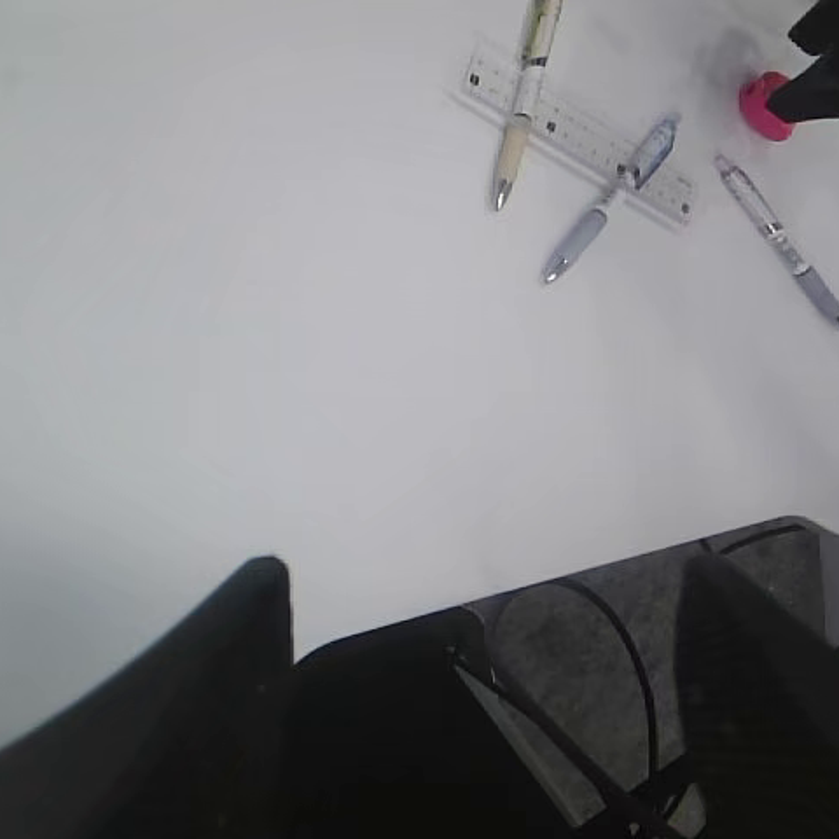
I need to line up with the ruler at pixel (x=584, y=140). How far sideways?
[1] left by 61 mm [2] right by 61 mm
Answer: 2
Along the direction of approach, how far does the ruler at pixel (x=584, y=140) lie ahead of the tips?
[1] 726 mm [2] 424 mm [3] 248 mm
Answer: 2
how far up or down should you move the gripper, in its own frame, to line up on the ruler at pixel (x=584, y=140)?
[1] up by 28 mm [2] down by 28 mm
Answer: 1
